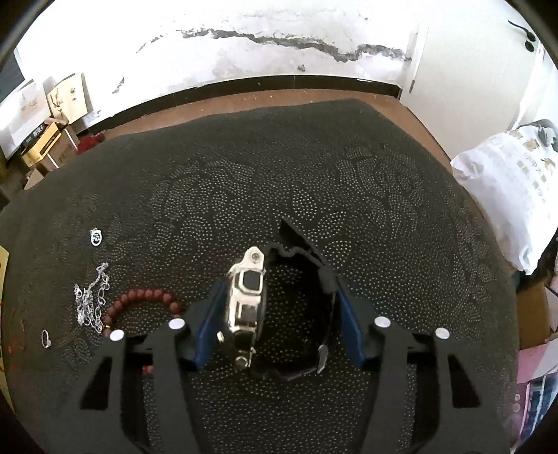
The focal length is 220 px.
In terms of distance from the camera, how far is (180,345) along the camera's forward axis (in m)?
0.063

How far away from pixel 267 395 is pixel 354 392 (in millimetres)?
49

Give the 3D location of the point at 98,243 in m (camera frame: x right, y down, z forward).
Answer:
(-0.159, 0.013, 0.136)

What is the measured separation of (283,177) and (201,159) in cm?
8.0

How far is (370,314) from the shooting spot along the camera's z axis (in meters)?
0.080

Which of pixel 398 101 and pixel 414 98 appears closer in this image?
pixel 414 98

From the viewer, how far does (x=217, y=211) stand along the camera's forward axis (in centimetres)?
15.2

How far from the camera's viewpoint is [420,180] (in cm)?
17.2

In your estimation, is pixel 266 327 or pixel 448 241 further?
pixel 448 241

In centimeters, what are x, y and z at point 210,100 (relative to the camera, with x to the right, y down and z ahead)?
(-44.3, -81.0, 112.7)

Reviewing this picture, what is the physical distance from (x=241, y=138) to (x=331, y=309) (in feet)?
0.579

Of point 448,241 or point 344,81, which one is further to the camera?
point 344,81

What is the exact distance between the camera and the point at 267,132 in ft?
0.662

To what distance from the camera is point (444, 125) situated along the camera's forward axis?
0.857 meters

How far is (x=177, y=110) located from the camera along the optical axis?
109.3 cm

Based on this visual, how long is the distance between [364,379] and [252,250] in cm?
9.7

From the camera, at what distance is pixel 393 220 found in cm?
14.7

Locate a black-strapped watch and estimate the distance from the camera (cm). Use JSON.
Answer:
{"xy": [246, 297], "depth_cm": 7.7}
